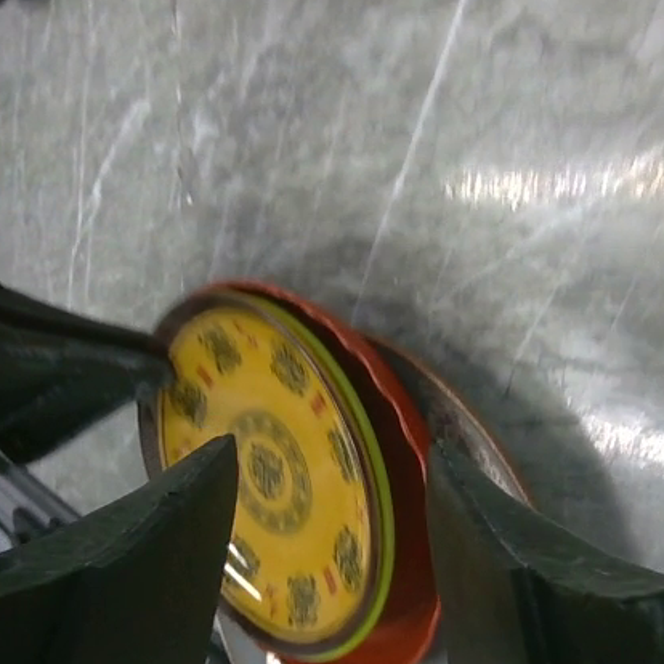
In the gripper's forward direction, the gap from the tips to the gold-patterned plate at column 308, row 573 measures 2.1 centimeters.
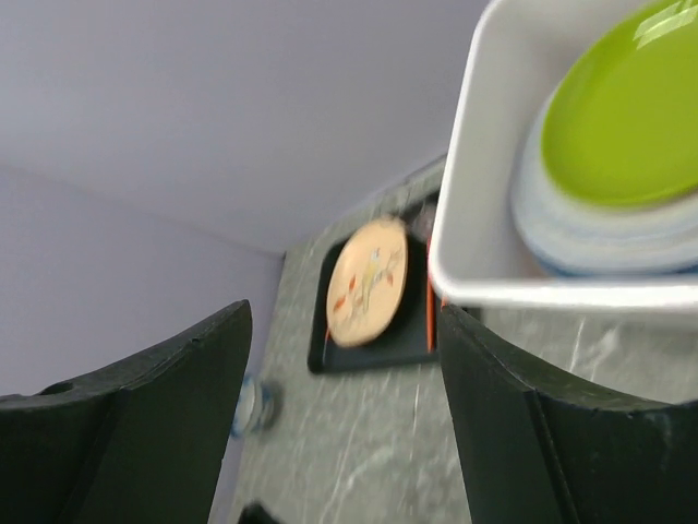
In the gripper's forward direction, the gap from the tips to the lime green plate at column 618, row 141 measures 16.5 centimeters.
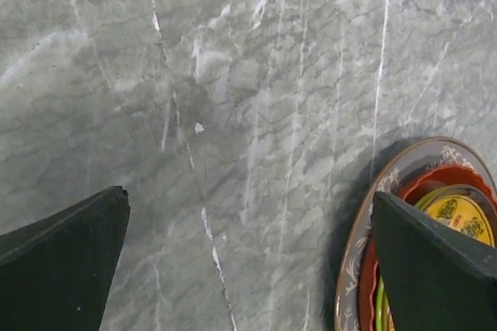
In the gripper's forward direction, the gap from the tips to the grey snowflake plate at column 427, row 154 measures 11.1 centimeters.
